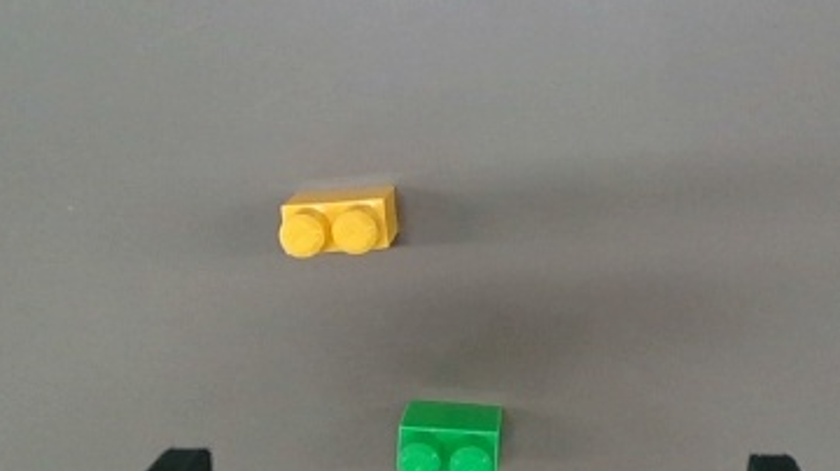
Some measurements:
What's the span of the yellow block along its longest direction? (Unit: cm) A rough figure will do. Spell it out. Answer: Seven centimetres
